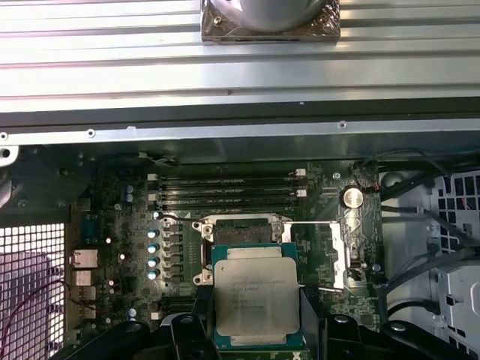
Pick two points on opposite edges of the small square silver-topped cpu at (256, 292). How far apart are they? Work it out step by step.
Real size ≈ 3.8 cm
Edge pixels: (255, 258), (258, 334)
Apparent size = √((258 - 255)² + (334 - 258)²) = 76 px
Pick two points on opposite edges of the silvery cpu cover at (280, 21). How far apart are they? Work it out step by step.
Real size ≈ 15.4 cm
Edge pixels: (202, 21), (339, 21)
Apparent size = 339 - 202 = 137 px
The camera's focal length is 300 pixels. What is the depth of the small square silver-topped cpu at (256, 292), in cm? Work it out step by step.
Depth = focal length · real size / apparent size = 300 · 3.8 / 76 = 15.0 cm
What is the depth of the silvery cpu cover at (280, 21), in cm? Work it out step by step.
Depth = focal length · real size / apparent size = 300 · 15.4 / 137 = 33.7 cm
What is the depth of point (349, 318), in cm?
11.1
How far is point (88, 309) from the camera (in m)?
0.289
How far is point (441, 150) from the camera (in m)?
0.272
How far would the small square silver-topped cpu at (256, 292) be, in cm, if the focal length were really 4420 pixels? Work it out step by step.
Depth = focal length · real size / apparent size = 4420 · 3.8 / 76 = 221.0 cm
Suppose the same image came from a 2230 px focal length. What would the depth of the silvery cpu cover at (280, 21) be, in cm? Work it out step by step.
Depth = focal length · real size / apparent size = 2230 · 15.4 / 137 = 250.7 cm
